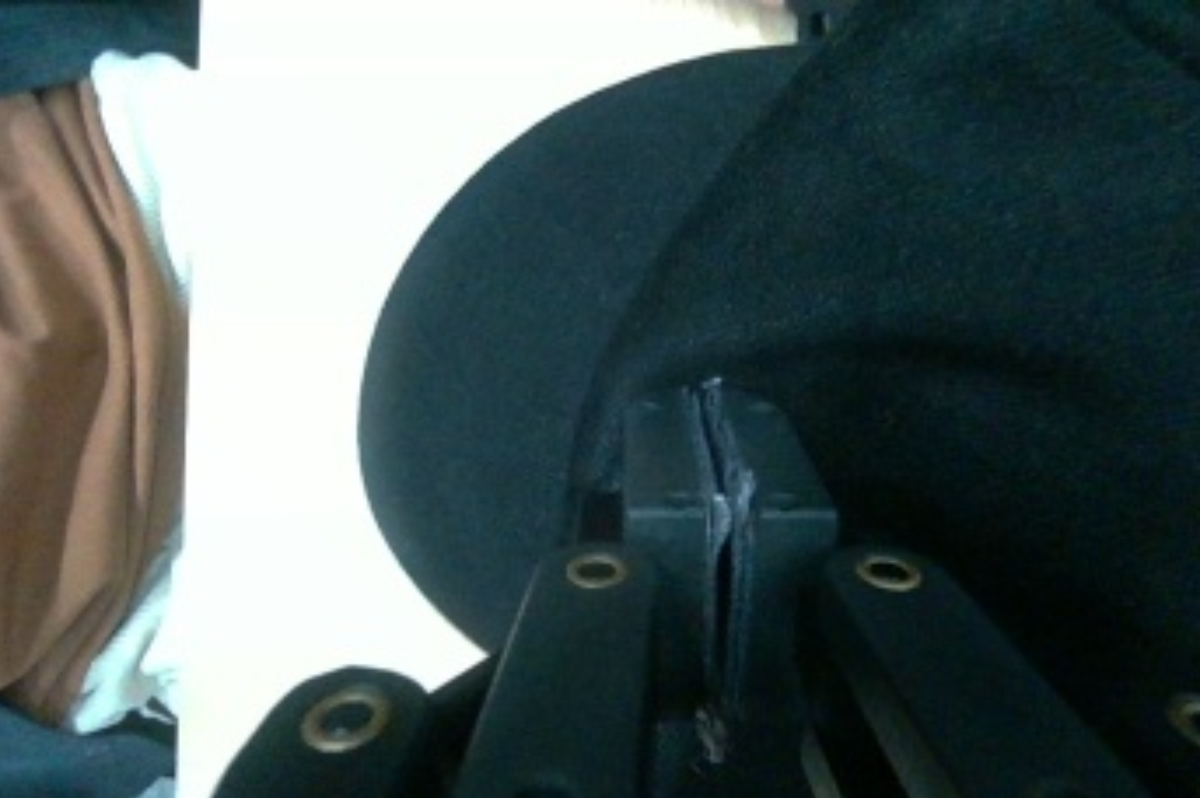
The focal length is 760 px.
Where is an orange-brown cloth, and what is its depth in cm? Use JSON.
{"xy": [33, 313], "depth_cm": 31.9}
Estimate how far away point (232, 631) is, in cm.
32.9
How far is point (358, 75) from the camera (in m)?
0.317
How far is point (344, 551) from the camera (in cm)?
32.6
